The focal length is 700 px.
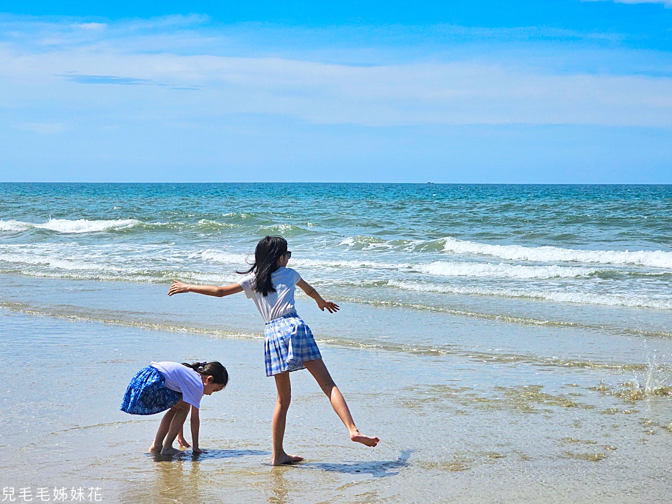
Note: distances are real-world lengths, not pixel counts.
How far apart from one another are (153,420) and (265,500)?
6.25 feet

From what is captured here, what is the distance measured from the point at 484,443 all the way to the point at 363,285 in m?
8.76

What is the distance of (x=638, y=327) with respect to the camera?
31.2 ft

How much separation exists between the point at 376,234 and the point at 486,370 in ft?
58.6

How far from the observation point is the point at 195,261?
18.3 meters

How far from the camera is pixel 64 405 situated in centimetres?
575

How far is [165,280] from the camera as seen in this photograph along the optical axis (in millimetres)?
14540

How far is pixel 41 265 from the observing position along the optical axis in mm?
17167

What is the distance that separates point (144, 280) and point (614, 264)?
1109cm

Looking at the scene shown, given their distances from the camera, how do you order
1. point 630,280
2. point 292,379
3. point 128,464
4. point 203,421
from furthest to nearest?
point 630,280, point 292,379, point 203,421, point 128,464

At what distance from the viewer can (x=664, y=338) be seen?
8.92 meters

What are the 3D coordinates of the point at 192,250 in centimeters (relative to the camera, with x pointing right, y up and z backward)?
(-432, 4, -2094)

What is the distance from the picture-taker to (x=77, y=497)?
12.7 feet

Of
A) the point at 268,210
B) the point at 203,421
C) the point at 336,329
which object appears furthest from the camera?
the point at 268,210

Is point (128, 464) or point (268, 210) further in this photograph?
point (268, 210)

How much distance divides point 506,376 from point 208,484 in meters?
3.70

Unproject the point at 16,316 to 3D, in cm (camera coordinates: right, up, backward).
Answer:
(-464, -93, -1012)

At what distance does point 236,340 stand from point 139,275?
7160 mm

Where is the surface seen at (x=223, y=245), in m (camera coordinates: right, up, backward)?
(-3.64, 0.20, -22.67)

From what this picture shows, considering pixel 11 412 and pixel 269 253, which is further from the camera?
pixel 11 412

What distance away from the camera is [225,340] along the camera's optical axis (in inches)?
342

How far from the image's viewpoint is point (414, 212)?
36321 mm

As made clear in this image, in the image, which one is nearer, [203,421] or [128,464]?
[128,464]
